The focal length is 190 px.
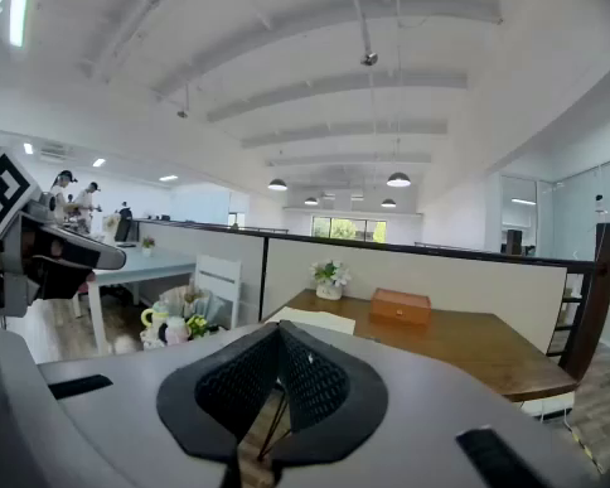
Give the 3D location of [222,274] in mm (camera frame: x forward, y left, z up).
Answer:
(1043, 479, -184)

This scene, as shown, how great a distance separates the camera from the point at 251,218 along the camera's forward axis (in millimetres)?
5602

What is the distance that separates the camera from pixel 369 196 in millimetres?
5972

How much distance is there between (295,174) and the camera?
6.14 metres

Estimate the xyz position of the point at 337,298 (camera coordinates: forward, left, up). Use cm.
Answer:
(90.7, -15.6, -26.1)

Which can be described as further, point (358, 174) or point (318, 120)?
point (358, 174)

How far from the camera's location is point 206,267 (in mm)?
1085

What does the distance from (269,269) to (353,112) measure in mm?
3985

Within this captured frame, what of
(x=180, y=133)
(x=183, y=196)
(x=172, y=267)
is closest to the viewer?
(x=172, y=267)

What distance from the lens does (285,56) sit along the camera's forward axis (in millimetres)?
2133

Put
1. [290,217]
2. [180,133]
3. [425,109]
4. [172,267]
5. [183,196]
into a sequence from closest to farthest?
1. [172,267]
2. [425,109]
3. [180,133]
4. [183,196]
5. [290,217]

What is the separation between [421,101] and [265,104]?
3.08m

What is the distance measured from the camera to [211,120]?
3.61 meters

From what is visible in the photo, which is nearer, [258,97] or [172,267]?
[172,267]

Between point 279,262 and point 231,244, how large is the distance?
0.38 metres

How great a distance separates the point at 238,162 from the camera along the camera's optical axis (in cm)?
497.0

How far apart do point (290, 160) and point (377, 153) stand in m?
2.58

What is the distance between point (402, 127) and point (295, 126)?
252.4 centimetres

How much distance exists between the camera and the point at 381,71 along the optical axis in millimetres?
2353

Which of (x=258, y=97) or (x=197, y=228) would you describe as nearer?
(x=197, y=228)

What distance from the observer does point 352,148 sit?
4.72 metres

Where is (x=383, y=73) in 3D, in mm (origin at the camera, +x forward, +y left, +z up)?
(2399, -1418, 2783)

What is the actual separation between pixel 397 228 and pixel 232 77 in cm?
564.2
